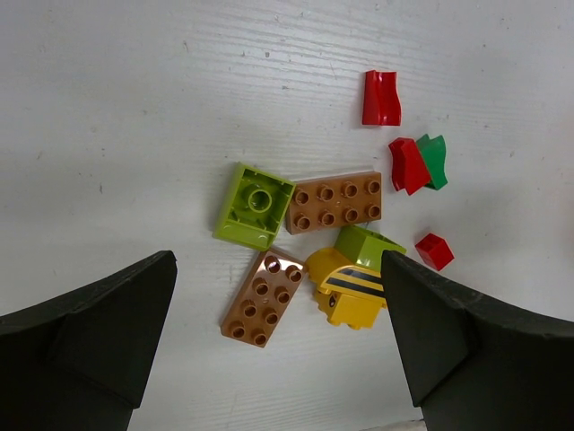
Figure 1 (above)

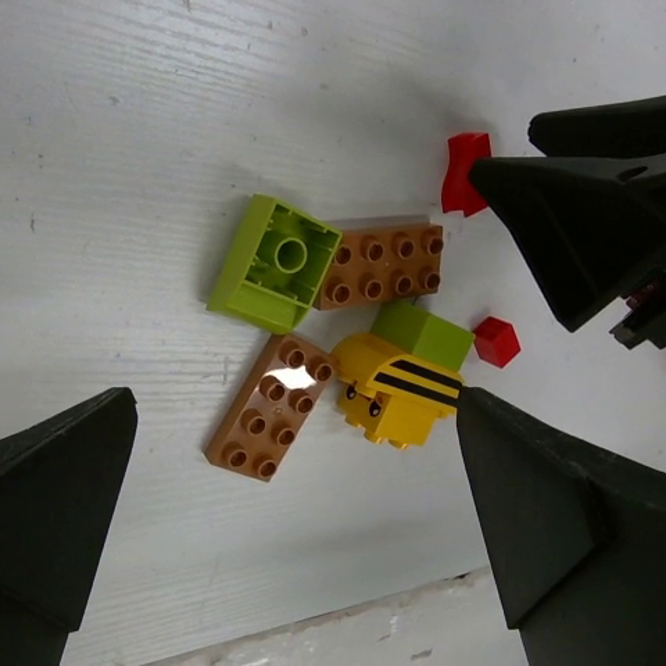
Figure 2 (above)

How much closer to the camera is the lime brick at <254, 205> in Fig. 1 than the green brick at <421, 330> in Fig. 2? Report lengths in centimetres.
3.1
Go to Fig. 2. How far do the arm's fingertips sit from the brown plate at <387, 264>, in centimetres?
10.5
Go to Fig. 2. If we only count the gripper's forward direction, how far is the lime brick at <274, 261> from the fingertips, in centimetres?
6.4
